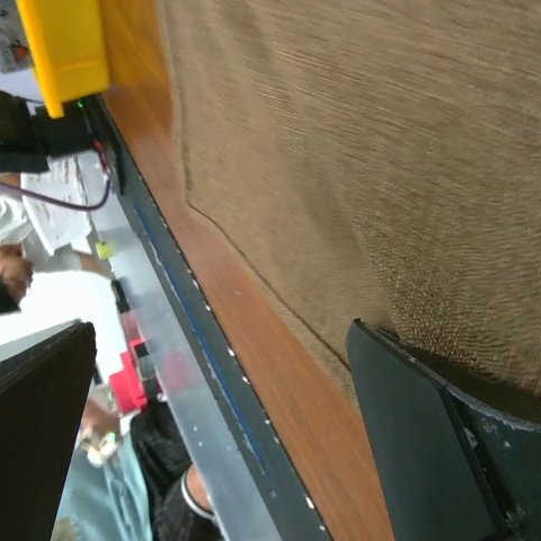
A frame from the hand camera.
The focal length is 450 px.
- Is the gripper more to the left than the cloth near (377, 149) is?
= Yep
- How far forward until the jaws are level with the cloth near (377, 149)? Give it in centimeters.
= 2.0
